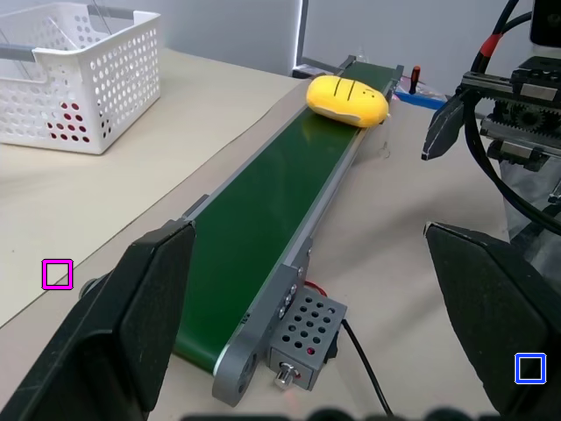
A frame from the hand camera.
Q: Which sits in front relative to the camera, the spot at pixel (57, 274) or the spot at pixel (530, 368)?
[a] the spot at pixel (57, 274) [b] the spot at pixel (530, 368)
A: b
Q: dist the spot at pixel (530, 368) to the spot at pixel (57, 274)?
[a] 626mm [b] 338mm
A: b
